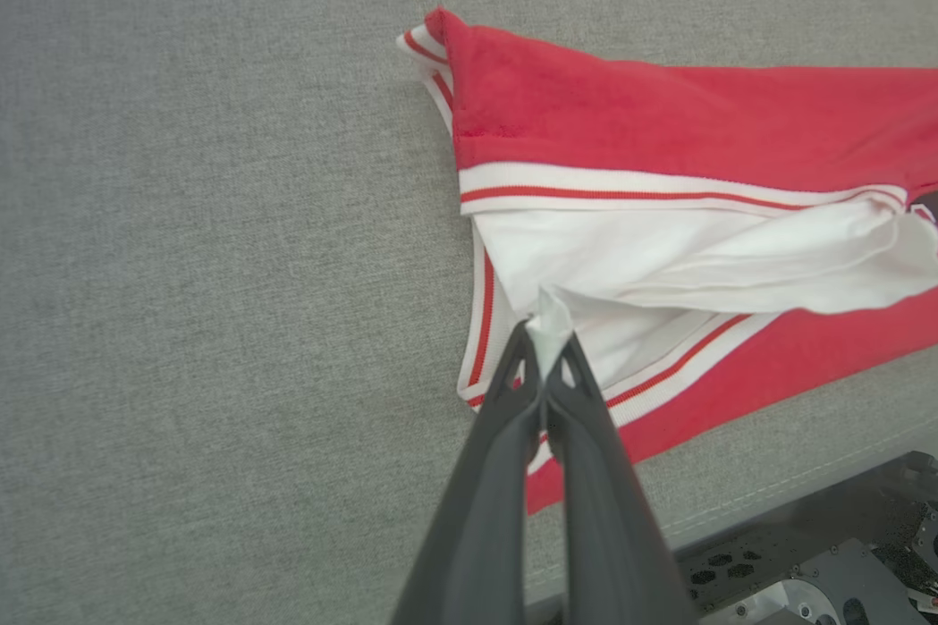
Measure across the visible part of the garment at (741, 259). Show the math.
Physical size ≈ 16.7 cm
Edges: (731, 417), (754, 69)
Apparent size = sqrt((754 - 731)^2 + (417 - 69)^2) = 349 px
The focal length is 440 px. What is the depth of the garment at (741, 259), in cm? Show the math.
Distance = focal length * physical size / apparent size = 440 * 16.7 / 349 = 21.1 cm
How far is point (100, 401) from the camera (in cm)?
14.9
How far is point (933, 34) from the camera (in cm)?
25.0
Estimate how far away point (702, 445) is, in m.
0.19
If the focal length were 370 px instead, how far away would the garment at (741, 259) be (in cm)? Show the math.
Distance = focal length * physical size / apparent size = 370 * 16.7 / 349 = 17.7 cm
